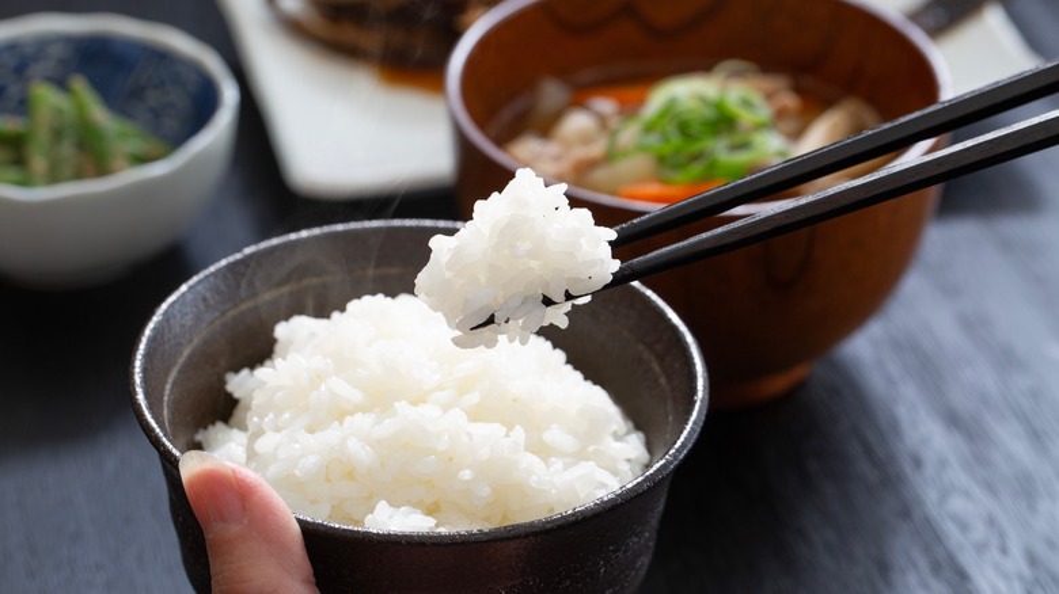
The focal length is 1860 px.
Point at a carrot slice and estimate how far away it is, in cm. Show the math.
Location: (665, 190)
Edge pixels: (618, 194), (724, 182)
Apparent span = √((724 − 618)² + (194 − 182)²) = 107 px
Real span ≈ 2.9 cm
Depth = focal length × real span ÷ apparent span = 1860 × 2.9 ÷ 107 = 50.4 cm
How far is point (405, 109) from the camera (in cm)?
63.6
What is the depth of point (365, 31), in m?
0.66
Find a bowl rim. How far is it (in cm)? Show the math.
Location: (452, 536)
Edge pixels: (135, 349), (684, 454)
Apparent span = √((684 − 135)² + (454 − 349)²) = 559 px
Real span ≈ 10.8 cm
Depth = focal length × real span ÷ apparent span = 1860 × 10.8 ÷ 559 = 35.9 cm
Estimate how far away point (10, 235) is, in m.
0.52
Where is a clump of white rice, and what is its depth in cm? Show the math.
Location: (421, 425)
Edge pixels: (205, 429), (645, 449)
Apparent span = √((645 − 205)² + (449 − 429)²) = 440 px
Real span ≈ 9.2 cm
Depth = focal length × real span ÷ apparent span = 1860 × 9.2 ÷ 440 = 38.9 cm
